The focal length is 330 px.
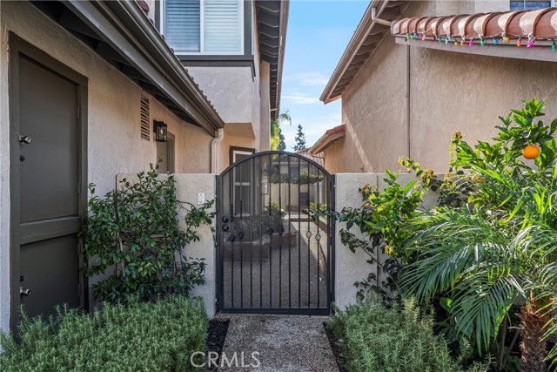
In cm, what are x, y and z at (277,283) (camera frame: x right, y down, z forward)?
(-3, 194, 656)

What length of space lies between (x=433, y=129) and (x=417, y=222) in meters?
3.33

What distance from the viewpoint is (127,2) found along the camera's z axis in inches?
120

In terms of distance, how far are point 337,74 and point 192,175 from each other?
773cm

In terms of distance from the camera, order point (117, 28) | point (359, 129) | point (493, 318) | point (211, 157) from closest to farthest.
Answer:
point (493, 318), point (117, 28), point (211, 157), point (359, 129)

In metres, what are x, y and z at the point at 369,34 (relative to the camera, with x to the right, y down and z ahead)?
(2.19, -3.65, 7.93)

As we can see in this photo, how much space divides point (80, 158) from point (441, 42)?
5.07m

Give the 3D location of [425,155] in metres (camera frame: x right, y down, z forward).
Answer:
(2.87, -0.60, 6.45)

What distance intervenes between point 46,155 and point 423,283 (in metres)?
4.06

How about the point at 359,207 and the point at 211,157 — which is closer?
the point at 359,207

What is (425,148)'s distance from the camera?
6.46m

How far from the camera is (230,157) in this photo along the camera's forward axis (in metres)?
10.3

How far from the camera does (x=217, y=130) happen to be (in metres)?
8.35

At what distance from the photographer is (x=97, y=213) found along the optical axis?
4094mm

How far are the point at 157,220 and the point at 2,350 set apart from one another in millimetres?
1980

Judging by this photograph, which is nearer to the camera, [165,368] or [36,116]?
[165,368]

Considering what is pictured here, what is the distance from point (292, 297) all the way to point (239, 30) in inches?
231

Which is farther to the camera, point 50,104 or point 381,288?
point 381,288

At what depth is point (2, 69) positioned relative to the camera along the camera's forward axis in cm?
288

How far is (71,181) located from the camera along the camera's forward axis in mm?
4008

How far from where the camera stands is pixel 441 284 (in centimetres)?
281

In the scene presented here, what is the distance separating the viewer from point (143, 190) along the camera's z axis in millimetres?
4656

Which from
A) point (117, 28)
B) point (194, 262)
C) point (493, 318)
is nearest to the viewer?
point (493, 318)
